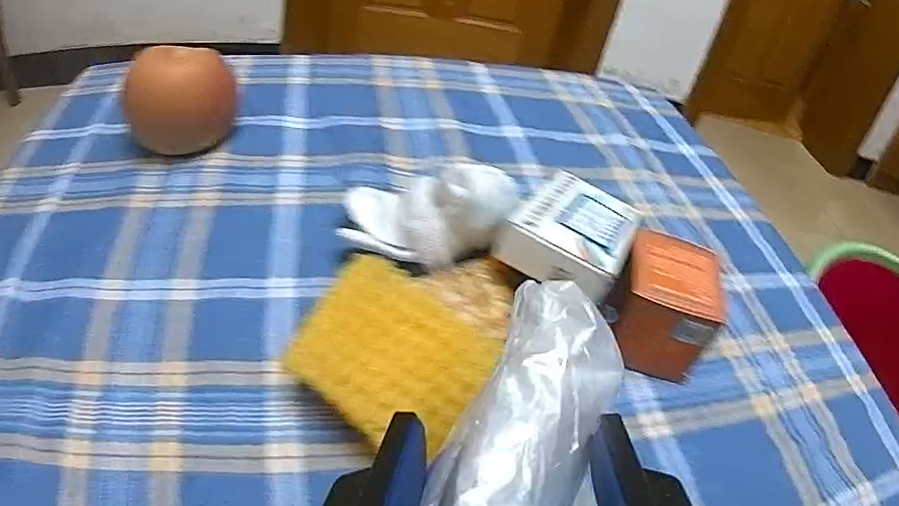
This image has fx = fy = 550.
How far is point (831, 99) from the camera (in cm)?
211.9
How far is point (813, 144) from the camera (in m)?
2.24
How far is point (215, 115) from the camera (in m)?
0.27
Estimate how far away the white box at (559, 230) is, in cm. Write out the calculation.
Physical span ~ 5.2 cm
Edges: (517, 207), (624, 265)
Span in the image = sqrt((624 - 517)**2 + (265 - 207)**2) = 122 px
Depth = focal length * physical span / span in the image = 550 * 5.2 / 122 = 23.4 cm
